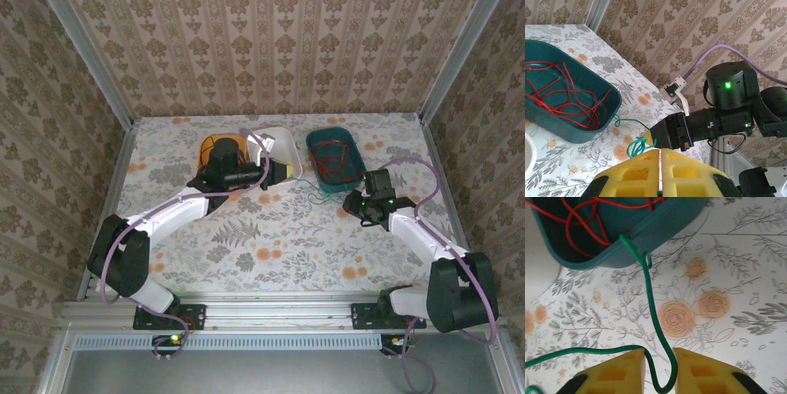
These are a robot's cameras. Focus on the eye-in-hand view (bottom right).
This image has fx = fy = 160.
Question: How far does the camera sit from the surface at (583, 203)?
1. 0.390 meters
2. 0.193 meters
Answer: 2. 0.193 meters

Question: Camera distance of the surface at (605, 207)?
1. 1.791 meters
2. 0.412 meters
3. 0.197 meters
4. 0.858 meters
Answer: 3. 0.197 meters

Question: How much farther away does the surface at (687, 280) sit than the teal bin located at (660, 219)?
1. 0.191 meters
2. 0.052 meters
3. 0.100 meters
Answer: 2. 0.052 meters

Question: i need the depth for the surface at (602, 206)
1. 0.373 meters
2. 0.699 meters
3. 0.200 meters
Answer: 3. 0.200 meters

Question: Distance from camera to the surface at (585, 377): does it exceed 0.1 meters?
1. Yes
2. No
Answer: 2. No

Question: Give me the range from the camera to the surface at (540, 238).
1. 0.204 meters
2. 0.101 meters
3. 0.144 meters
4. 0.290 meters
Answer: 1. 0.204 meters

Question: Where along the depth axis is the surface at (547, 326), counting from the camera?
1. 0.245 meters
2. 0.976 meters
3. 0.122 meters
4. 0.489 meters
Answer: 1. 0.245 meters

